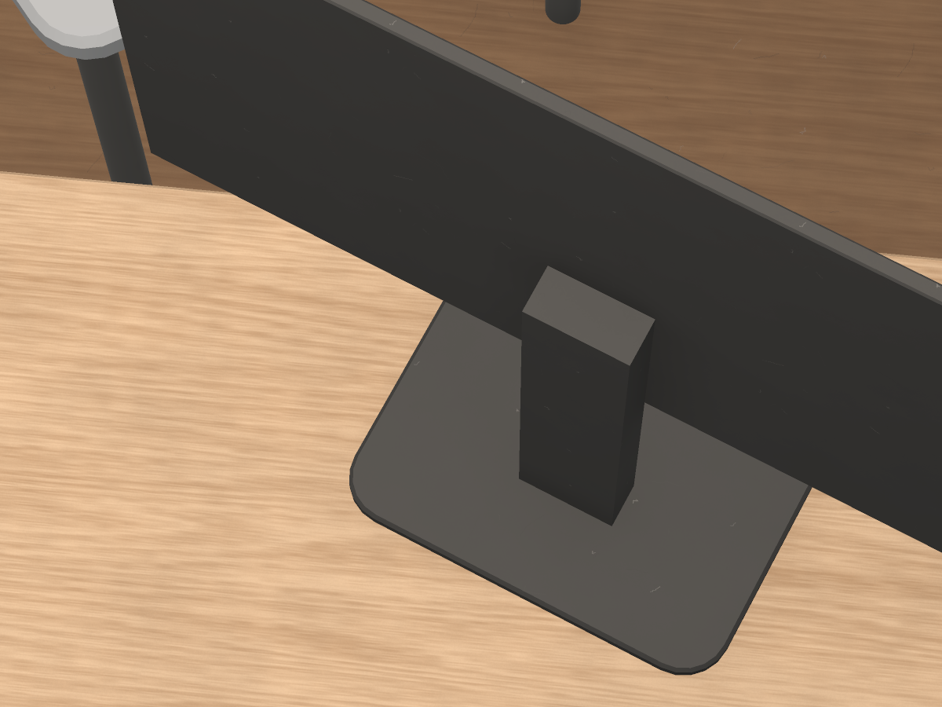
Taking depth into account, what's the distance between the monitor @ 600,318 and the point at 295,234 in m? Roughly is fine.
about 0.4 meters

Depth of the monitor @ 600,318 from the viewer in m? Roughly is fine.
about 1.6 meters

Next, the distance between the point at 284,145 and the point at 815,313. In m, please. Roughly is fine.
about 0.3 meters

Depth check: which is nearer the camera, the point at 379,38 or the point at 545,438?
the point at 379,38

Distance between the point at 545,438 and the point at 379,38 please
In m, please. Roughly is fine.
about 0.4 meters

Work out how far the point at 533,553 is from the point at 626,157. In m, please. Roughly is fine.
about 0.4 meters

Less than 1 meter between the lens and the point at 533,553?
no

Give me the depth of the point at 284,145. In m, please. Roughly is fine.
about 1.7 meters

